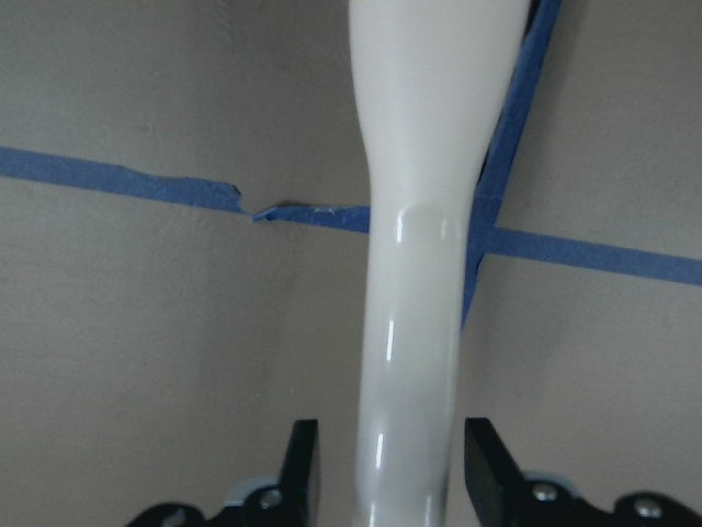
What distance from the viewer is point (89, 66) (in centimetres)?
15.3

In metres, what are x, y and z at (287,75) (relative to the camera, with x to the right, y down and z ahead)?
(-0.020, -0.058, 0.156)

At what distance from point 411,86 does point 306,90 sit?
0.06 m

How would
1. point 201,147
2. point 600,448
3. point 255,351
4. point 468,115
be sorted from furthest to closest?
point 600,448
point 255,351
point 201,147
point 468,115

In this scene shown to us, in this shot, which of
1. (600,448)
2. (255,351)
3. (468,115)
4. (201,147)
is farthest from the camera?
(600,448)

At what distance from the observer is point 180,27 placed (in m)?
0.15

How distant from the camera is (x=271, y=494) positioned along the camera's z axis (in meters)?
0.11

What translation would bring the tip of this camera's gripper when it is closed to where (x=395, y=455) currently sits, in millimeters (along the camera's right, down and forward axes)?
(-2, -14, -43)

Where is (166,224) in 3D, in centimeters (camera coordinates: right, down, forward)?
(-6.4, -1.4, 17.5)

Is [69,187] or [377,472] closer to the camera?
[377,472]

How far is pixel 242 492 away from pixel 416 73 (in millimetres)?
190

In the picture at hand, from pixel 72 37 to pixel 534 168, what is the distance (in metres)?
0.15

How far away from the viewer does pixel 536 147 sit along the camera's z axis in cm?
16.6

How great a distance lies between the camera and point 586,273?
18.6cm

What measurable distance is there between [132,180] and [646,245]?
0.18 meters

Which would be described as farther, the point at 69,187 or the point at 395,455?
the point at 69,187

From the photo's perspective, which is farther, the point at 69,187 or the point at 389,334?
the point at 69,187

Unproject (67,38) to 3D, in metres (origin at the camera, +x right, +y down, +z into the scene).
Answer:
(-0.084, -0.067, 0.150)

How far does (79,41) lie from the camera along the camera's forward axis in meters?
0.15

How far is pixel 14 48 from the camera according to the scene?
0.15 metres

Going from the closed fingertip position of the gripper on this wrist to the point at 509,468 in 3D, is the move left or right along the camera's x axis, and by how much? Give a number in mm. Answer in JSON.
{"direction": "right", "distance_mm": 26}

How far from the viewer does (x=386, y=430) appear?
4.64 inches

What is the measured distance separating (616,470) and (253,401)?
0.16 metres

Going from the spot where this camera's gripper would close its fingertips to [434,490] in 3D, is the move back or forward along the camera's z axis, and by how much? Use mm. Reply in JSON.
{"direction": "back", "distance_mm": 39}

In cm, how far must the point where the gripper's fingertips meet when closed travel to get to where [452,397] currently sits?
4.7

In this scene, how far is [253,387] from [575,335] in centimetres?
12.7

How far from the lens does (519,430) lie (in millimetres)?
216
